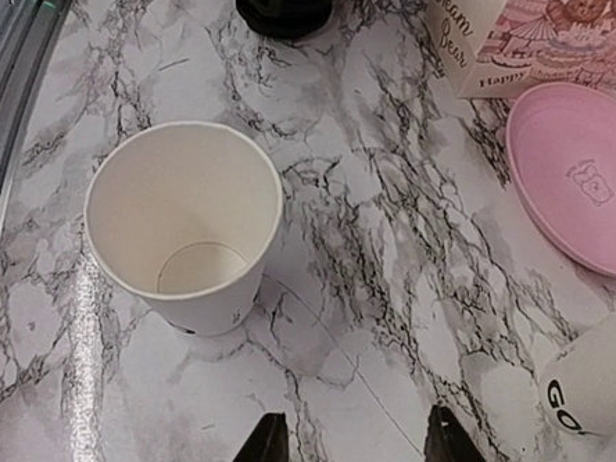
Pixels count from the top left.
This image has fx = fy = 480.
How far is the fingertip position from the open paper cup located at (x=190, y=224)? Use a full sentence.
From the fingertips, the distance to the open paper cup located at (x=190, y=224) comes to 9 inches.
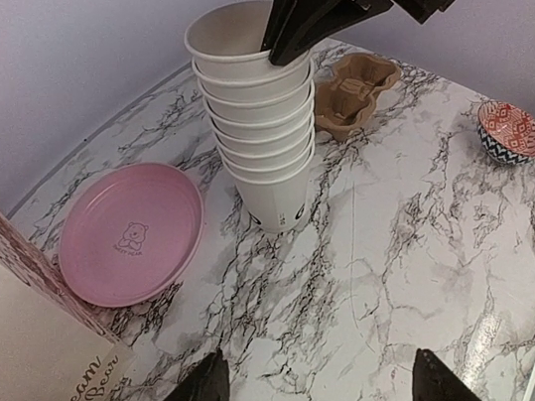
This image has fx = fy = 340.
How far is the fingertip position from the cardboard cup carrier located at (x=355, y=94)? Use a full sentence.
From the fingertips, the distance to the cardboard cup carrier located at (x=355, y=94) comes to 17 inches.
